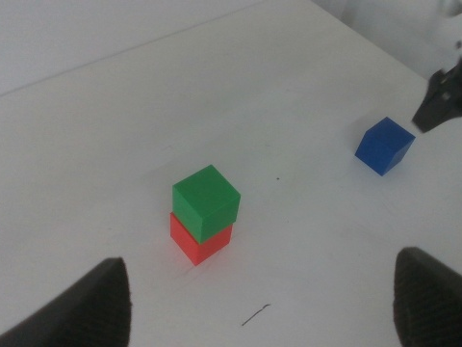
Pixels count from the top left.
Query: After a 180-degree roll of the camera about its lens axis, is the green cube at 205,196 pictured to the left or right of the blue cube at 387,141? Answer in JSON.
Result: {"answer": "right"}
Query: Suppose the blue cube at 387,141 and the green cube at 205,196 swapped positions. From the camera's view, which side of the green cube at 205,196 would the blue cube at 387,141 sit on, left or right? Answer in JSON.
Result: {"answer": "left"}
